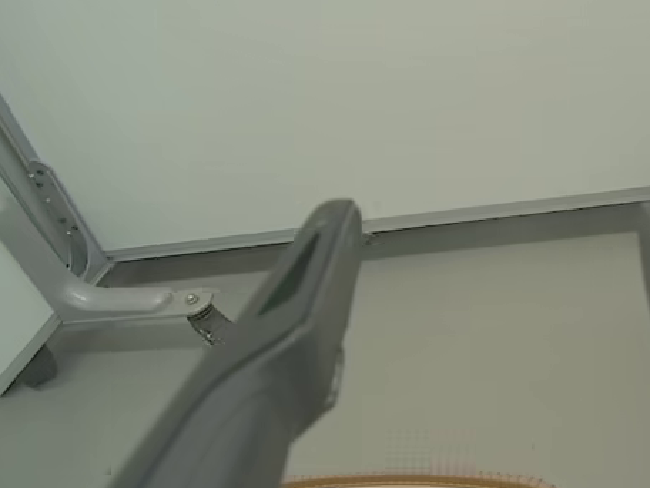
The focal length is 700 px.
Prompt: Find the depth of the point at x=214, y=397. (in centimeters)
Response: 8.1cm

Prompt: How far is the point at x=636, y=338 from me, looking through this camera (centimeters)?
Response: 70.9cm

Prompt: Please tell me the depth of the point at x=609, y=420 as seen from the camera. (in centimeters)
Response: 65.2cm

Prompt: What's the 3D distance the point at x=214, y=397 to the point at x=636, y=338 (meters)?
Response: 0.719m

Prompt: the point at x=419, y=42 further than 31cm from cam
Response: yes

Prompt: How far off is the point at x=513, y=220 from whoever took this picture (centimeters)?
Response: 95.2cm

